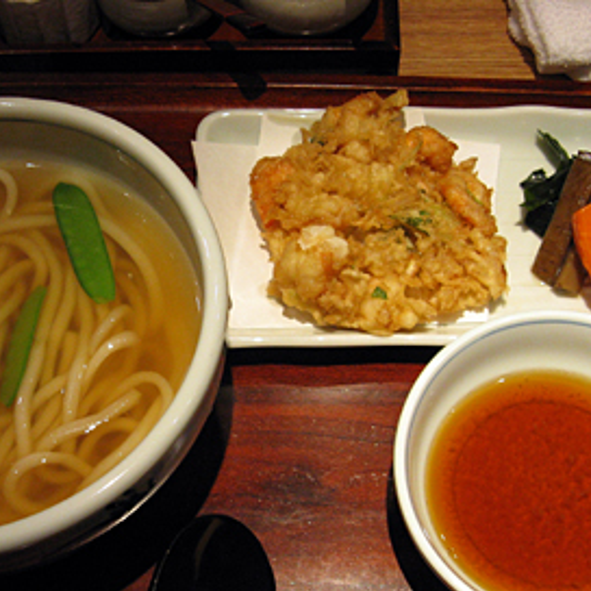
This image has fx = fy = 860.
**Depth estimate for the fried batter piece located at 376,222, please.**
355 mm

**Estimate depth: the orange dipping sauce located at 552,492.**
294 mm

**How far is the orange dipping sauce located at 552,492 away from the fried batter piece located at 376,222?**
132 mm

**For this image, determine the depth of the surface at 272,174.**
359 mm

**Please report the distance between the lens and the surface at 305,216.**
352 mm

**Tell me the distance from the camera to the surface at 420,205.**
359 mm

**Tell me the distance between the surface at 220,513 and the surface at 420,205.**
156 mm

